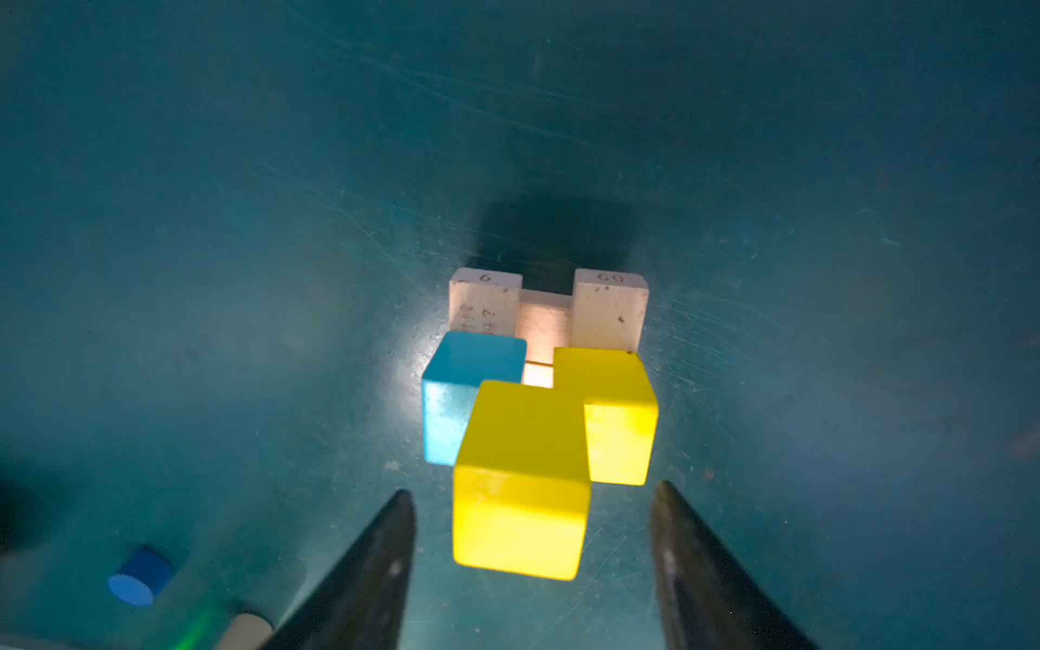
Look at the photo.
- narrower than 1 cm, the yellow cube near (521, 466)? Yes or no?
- no
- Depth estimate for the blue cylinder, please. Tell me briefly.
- 24.0 cm.
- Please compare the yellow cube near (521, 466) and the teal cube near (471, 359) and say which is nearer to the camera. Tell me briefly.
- The yellow cube is in front.
